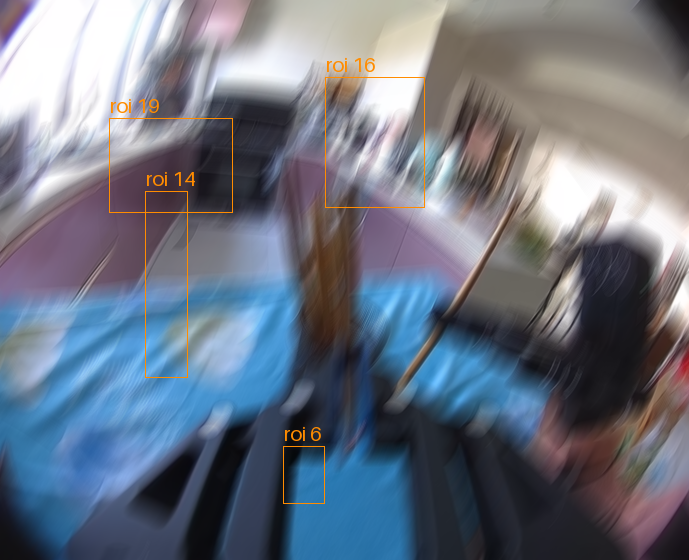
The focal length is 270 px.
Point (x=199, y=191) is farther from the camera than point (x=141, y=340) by 1757 millimeters.
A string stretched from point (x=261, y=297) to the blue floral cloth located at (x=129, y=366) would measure 228 millimeters.
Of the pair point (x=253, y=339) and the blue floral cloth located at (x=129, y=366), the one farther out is point (x=253, y=339).
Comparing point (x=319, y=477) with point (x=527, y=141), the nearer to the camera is point (x=319, y=477).
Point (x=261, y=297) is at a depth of 397 millimeters.
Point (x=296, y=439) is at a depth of 66 millimeters.
